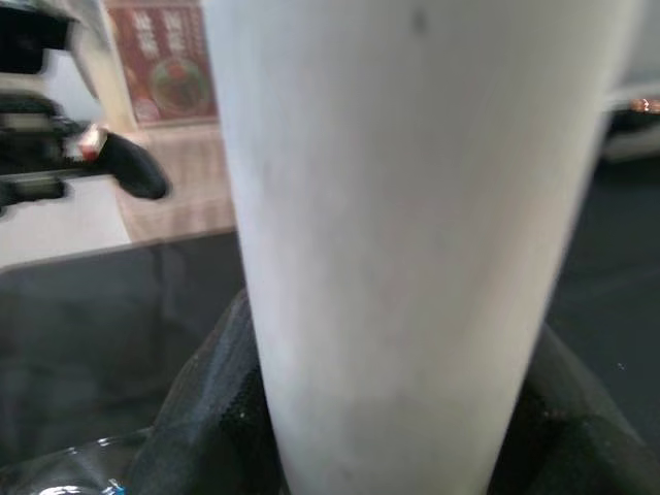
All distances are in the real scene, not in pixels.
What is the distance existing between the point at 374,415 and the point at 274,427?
1.8 cm

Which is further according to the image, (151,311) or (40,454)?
(151,311)

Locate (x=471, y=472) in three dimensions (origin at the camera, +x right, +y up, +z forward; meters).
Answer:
(0.020, -0.033, 0.059)

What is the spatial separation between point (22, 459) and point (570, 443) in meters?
0.260

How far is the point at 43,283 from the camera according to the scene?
1.114 feet

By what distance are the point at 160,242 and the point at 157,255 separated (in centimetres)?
2.1

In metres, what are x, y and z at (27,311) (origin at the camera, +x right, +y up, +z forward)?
(-0.228, -0.051, 0.311)

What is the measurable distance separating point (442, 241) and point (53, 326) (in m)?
0.330

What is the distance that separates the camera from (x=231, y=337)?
66mm

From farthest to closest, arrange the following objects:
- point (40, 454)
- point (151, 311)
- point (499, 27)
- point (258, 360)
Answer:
point (151, 311), point (40, 454), point (258, 360), point (499, 27)

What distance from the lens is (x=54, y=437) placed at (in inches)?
8.77

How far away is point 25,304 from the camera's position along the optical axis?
31.8 cm

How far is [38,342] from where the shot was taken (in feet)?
0.933

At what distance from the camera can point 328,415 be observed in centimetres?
5.6

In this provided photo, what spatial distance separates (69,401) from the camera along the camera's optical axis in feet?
0.793

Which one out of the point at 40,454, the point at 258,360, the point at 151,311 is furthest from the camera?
the point at 151,311

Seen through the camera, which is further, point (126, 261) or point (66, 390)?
point (126, 261)

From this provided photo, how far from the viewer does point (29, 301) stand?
320mm

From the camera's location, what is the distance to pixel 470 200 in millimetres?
50

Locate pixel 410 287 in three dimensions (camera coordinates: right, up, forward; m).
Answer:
(0.010, -0.006, 0.054)

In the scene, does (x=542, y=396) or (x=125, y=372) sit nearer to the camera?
(x=542, y=396)

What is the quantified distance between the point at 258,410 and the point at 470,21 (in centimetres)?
5.6

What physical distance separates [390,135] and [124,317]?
1.009ft
